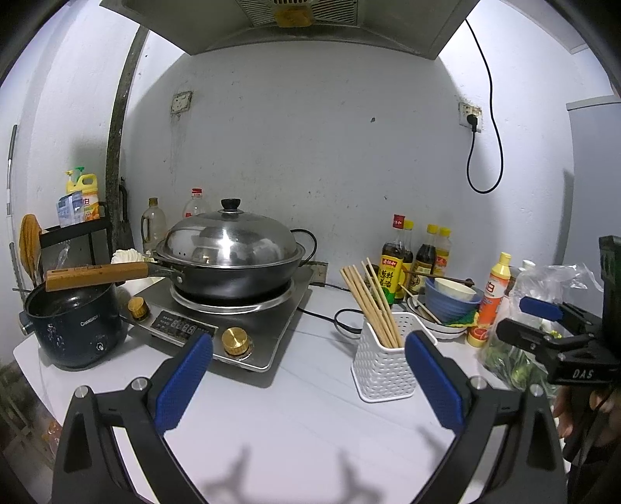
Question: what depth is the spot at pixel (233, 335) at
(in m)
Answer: 0.33 m

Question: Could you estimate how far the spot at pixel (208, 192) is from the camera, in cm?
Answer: 74 cm

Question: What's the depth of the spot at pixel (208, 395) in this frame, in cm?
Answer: 31 cm

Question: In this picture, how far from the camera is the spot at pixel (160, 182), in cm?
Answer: 76 cm

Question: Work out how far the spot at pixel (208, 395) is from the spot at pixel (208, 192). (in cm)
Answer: 65 cm

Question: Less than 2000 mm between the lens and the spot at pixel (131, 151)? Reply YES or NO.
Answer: YES

